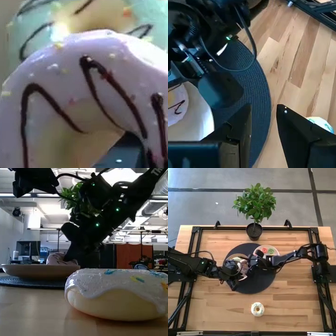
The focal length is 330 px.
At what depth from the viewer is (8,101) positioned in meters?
0.11

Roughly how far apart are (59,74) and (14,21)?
6.8 cm

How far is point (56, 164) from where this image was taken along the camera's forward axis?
110mm

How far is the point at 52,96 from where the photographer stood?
10.7 cm

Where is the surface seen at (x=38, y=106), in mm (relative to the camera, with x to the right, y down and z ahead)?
(-14, 7, 108)

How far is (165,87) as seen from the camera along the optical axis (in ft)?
0.30

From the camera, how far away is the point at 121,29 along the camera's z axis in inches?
5.92

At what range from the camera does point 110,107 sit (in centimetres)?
9.9

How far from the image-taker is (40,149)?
0.11 m

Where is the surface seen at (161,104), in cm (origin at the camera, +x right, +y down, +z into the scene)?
(2.2, 0.6, 9.1)

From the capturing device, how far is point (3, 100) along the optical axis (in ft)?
0.37

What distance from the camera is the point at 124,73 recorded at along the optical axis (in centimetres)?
9.5

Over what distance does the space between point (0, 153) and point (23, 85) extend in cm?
2.3

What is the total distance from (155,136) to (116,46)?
29mm

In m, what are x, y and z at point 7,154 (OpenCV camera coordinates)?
(-0.024, 0.023, 0.110)
